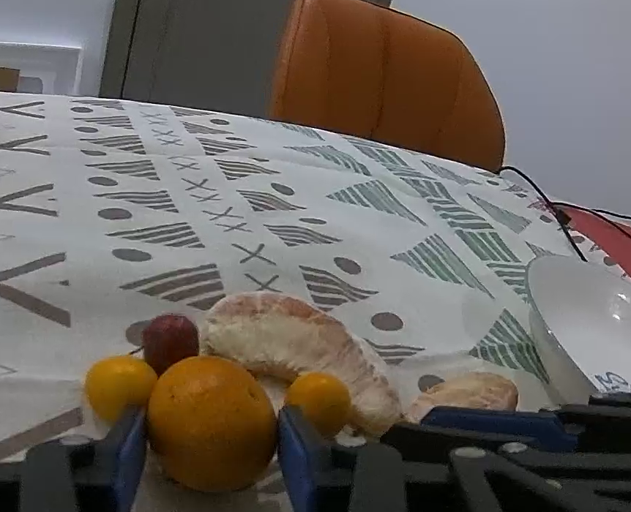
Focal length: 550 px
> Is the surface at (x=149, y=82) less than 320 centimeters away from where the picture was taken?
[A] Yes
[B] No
A
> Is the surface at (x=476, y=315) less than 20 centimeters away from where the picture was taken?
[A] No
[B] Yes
A
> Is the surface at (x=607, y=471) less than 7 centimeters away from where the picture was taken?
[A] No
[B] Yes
A
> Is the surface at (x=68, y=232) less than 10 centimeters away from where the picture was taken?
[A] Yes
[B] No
B
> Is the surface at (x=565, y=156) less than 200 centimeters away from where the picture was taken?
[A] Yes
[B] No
A
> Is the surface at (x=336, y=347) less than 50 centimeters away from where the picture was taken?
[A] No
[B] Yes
B
